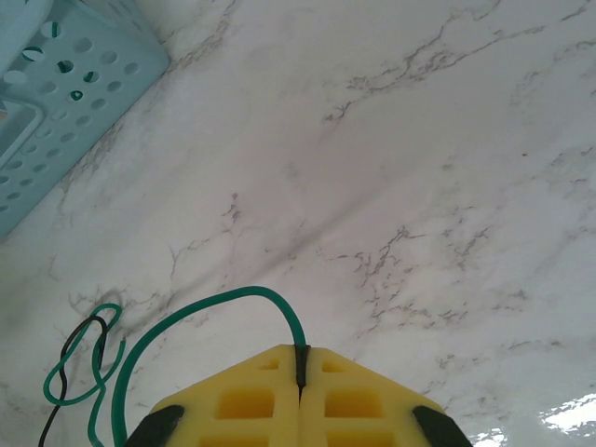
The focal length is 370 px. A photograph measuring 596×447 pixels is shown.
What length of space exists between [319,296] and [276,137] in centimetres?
8.7

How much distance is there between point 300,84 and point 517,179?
11.3 cm

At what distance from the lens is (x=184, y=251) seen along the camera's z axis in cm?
21.7

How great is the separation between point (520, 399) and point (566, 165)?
10.1cm

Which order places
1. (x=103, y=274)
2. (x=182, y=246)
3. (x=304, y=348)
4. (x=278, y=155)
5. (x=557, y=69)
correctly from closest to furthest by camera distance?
(x=304, y=348) → (x=557, y=69) → (x=278, y=155) → (x=182, y=246) → (x=103, y=274)

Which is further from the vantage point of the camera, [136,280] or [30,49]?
[136,280]

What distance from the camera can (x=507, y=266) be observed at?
0.520 feet

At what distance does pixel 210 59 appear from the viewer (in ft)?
0.690

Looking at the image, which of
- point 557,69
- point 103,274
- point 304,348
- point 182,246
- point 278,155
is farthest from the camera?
point 103,274

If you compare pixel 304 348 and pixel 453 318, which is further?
pixel 453 318

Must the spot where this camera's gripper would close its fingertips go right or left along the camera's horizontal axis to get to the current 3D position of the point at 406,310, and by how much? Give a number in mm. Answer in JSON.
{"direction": "right", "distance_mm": 51}

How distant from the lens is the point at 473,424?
0.163 meters

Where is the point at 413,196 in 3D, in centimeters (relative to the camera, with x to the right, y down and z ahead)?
(5.4, -1.4, 17.2)

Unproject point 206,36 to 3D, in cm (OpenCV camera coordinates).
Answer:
(-5.3, -11.0, 21.2)

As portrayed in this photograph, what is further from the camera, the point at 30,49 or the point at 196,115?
the point at 196,115

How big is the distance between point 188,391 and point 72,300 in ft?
0.736

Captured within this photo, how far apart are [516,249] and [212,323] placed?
0.159 metres

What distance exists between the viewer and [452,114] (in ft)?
0.546

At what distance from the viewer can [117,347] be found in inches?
9.25

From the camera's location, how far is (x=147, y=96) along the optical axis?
0.226 metres

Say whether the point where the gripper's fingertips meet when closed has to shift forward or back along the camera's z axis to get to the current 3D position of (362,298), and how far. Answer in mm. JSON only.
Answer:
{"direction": "forward", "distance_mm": 87}

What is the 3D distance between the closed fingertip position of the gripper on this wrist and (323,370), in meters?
0.017

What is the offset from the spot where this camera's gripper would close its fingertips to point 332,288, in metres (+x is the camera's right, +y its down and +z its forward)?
(0.017, -0.004, 0.092)

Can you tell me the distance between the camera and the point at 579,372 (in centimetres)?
14.9

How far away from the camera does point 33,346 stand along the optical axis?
0.861 ft

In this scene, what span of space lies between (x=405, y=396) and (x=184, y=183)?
0.182m

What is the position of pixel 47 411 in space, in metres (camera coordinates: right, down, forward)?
(-0.176, 0.130, 0.257)
